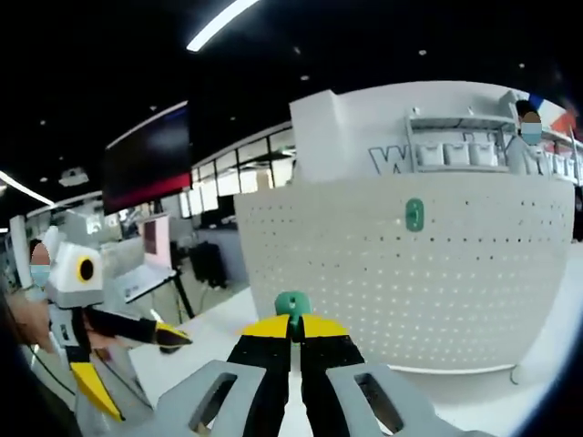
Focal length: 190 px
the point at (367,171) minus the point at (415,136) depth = 2.0 feet.
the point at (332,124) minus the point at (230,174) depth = -7.7 feet.
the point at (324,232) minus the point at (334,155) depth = -7.2 feet.
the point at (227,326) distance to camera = 1.6 feet.
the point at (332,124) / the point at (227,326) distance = 8.8 feet.
